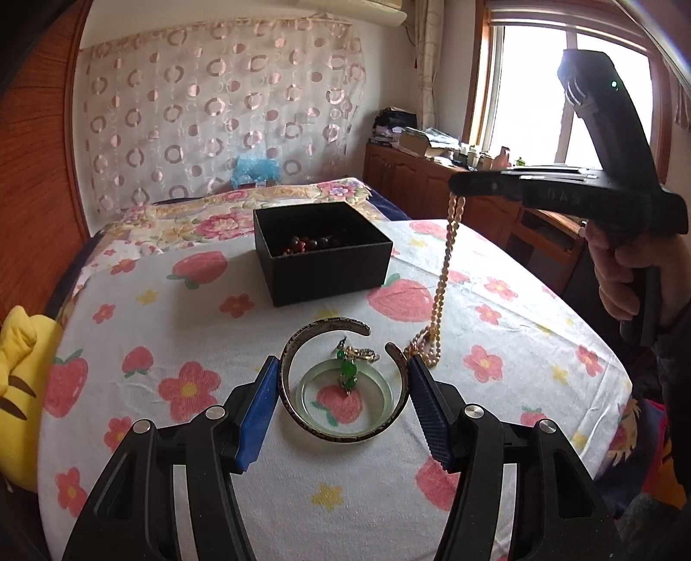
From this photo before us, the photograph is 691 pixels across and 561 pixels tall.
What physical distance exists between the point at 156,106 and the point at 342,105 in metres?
1.46

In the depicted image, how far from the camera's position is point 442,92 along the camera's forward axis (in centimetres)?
163.9

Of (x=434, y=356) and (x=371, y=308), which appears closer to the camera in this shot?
(x=434, y=356)

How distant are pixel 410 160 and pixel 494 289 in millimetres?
1720

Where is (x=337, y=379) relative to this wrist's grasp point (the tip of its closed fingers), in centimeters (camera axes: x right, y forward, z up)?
(-0.5, 7.1, -3.3)

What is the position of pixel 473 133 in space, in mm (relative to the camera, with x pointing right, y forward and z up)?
(991, 1605, 1234)

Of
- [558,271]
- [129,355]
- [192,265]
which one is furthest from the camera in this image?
[558,271]

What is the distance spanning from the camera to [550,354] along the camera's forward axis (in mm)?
236

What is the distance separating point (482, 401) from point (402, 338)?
3.78 inches

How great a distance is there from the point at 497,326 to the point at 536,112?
1.94 metres

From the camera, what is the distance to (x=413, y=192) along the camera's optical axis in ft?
5.90

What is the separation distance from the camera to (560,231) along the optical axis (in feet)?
3.34

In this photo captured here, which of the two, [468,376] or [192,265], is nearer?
[468,376]

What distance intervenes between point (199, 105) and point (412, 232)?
192.6 centimetres

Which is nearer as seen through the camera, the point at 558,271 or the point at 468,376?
the point at 468,376

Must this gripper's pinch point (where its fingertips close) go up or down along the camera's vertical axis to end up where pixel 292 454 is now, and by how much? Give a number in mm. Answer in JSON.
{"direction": "down", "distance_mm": 71}

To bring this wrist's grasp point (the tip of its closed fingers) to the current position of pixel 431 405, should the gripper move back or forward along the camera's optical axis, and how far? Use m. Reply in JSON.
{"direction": "back", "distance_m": 0.046}

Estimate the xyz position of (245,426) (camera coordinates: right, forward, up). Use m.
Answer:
(-0.030, 0.070, -0.040)

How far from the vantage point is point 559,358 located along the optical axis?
23.2cm

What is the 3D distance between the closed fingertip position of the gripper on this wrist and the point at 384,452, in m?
0.08

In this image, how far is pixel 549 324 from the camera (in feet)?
0.92

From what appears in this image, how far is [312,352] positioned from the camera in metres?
0.22

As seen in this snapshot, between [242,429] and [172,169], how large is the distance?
85.07 inches

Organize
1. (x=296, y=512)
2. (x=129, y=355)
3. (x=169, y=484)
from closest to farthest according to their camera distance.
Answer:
(x=169, y=484)
(x=296, y=512)
(x=129, y=355)

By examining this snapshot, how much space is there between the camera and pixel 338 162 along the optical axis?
2.11 meters

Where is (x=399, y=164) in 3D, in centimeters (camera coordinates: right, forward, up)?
(41.5, 183.7, 98.6)

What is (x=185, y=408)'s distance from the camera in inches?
6.32
